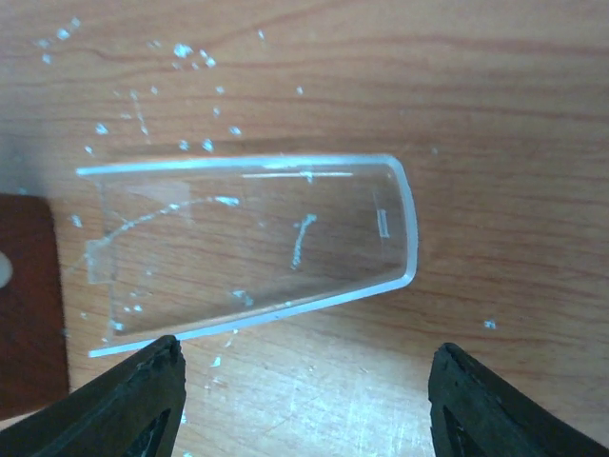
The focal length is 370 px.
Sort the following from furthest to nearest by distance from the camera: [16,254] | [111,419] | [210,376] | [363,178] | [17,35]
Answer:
[17,35]
[16,254]
[210,376]
[363,178]
[111,419]

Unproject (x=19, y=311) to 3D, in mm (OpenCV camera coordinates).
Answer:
(-130, 39, 168)

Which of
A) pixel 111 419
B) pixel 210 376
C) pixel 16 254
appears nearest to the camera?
pixel 111 419

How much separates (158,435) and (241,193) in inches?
3.34

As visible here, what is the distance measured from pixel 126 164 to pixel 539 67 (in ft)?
0.527

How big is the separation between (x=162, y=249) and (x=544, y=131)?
0.143 m

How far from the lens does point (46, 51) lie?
19.3 cm

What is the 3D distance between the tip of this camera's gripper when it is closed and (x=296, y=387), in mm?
44

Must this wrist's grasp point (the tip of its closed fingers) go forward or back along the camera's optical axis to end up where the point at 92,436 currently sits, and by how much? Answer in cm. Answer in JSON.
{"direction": "back", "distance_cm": 3.8}

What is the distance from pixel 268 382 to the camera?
0.136 metres

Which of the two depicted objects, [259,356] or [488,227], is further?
[259,356]

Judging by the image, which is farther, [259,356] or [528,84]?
[259,356]

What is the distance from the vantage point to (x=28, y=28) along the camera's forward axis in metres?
0.200

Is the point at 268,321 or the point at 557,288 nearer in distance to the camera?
the point at 557,288

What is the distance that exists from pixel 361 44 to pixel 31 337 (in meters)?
0.190

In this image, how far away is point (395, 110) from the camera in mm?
119

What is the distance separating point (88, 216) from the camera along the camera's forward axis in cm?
17.8

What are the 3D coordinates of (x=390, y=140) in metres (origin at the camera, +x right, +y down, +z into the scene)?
(0.028, -0.028, 0.119)

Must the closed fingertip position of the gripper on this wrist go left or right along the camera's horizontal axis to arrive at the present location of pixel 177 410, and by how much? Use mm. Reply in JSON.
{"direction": "left", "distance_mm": 33}

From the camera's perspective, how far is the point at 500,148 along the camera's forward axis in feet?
0.349

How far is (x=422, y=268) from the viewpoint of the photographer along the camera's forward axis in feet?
0.376

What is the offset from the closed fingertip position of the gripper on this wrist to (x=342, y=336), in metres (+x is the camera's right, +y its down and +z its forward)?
(0.011, 0.004, 0.029)

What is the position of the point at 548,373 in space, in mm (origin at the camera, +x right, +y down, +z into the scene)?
(67, 40, 101)

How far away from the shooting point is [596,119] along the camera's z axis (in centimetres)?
9.7

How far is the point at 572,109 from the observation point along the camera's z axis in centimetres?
9.9

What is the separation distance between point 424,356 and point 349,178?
0.200 ft

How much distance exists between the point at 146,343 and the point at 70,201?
0.082 meters
